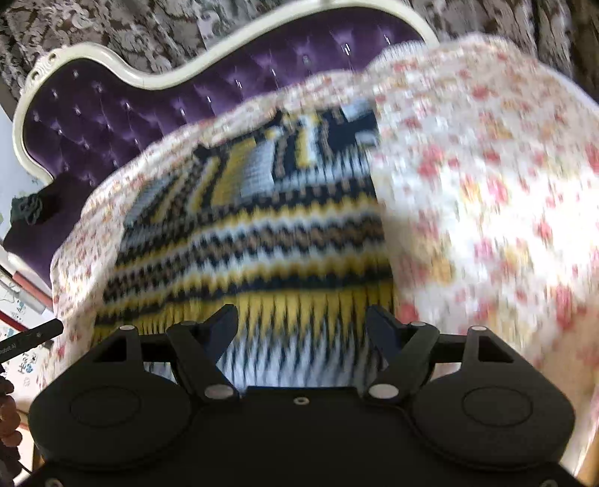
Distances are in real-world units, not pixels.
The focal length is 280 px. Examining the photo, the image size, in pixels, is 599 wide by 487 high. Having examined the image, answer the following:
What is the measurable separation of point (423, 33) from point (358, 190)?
20.66 inches

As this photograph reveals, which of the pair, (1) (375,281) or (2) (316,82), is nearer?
(1) (375,281)

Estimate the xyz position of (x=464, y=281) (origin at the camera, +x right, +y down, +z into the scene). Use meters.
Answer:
(0.140, 0.030, 0.213)

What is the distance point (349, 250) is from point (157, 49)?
2.528 ft

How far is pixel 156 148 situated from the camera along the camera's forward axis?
0.621 metres

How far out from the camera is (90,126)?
61.9 centimetres

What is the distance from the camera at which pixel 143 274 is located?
1.073ft

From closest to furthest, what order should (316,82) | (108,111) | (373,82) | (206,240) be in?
1. (206,240)
2. (373,82)
3. (316,82)
4. (108,111)

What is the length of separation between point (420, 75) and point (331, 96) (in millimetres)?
174

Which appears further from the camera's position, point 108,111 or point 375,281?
point 108,111

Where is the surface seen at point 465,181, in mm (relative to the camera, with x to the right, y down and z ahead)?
(166, -67, 247)

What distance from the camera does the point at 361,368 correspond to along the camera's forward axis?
18.1 cm

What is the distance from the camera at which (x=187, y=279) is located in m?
0.284

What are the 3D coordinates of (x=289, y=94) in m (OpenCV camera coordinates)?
(-0.029, -0.327, 0.539)

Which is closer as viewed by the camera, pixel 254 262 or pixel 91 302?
pixel 254 262

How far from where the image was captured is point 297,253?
0.261 meters

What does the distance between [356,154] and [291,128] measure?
0.136m

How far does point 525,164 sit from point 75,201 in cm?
105.3

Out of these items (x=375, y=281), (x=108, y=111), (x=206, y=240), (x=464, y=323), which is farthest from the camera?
(x=108, y=111)

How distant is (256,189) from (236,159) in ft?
0.321

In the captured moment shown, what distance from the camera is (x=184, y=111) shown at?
66.5 centimetres

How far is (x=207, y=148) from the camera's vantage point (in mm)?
497

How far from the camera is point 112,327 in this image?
0.939ft
